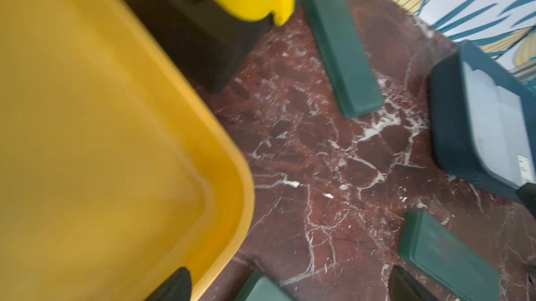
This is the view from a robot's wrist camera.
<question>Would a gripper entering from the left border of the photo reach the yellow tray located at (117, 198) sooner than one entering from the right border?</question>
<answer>yes</answer>
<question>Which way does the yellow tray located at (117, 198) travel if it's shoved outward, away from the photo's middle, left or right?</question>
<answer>left</answer>
